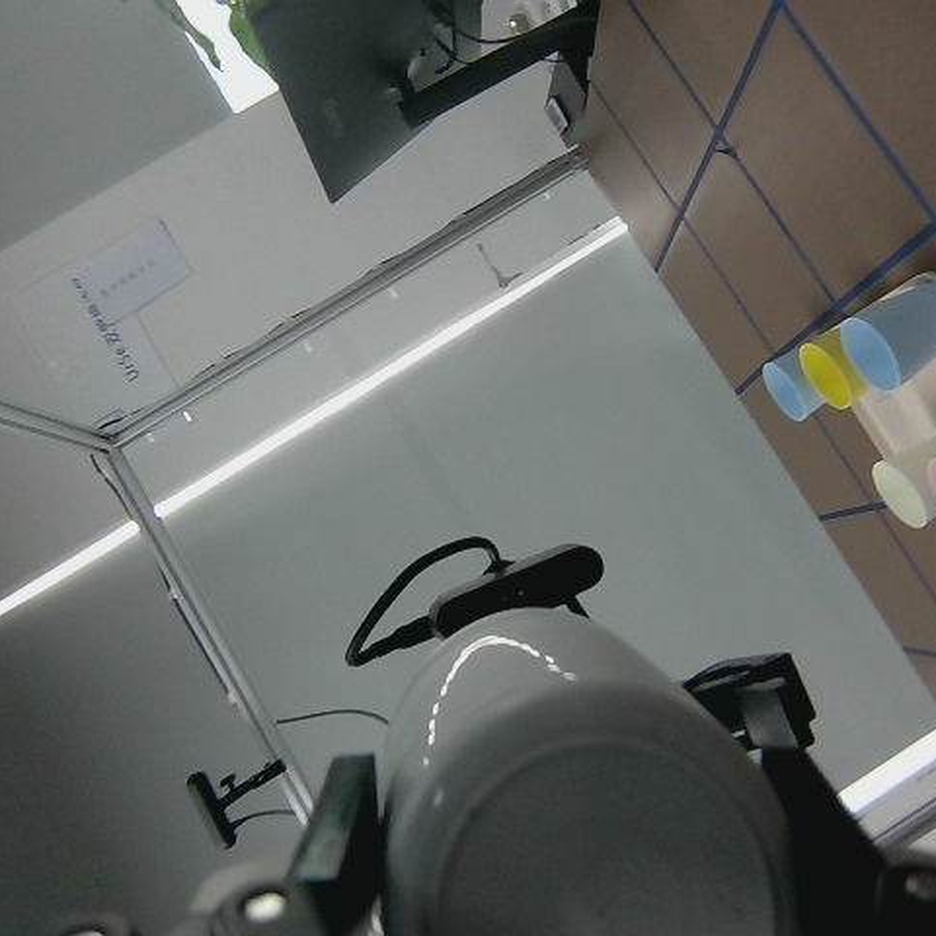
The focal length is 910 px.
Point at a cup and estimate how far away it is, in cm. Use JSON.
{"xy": [915, 322], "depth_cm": 77.2}
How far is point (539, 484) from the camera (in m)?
2.704
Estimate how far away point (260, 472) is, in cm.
272.2
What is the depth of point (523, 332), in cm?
275.0
